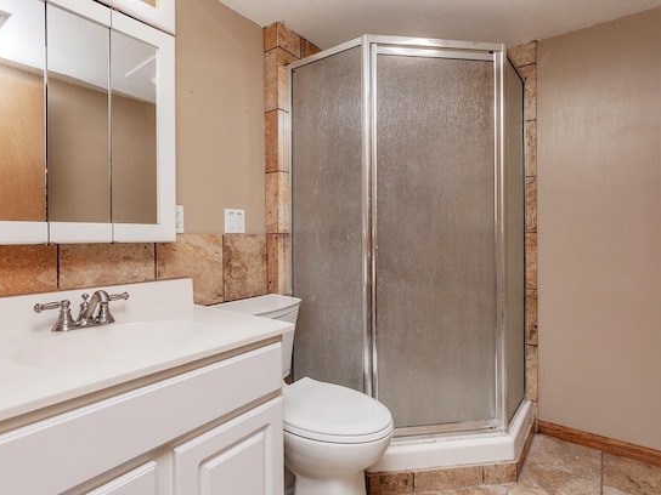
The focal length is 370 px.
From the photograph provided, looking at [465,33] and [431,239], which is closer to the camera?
[431,239]

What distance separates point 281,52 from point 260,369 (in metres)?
1.65

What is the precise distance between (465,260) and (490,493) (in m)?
1.02

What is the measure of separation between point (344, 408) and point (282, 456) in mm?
325

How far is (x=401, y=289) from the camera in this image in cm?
171

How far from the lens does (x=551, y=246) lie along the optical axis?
6.95 feet

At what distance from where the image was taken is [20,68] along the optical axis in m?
1.04

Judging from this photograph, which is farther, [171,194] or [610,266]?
[610,266]

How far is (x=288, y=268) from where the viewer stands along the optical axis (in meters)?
1.97

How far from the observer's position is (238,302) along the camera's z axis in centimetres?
173

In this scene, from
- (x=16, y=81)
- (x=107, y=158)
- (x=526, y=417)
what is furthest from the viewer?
(x=526, y=417)

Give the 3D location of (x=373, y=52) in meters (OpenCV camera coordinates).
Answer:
(0.19, -0.88, 1.69)

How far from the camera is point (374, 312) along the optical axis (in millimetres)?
1697

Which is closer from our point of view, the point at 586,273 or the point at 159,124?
the point at 159,124

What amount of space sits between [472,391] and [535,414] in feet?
2.28

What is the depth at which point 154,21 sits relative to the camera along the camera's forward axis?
53.0 inches

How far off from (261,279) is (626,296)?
186cm

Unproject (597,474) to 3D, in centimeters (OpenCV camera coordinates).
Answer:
(126, 108, 180)

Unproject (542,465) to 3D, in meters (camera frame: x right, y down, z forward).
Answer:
(1.04, 1.08, 1.86)

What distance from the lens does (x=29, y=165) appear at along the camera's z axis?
1061 mm

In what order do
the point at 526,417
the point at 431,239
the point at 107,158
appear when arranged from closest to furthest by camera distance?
the point at 107,158 < the point at 431,239 < the point at 526,417

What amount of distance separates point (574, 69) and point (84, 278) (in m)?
2.54

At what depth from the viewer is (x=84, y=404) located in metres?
0.69
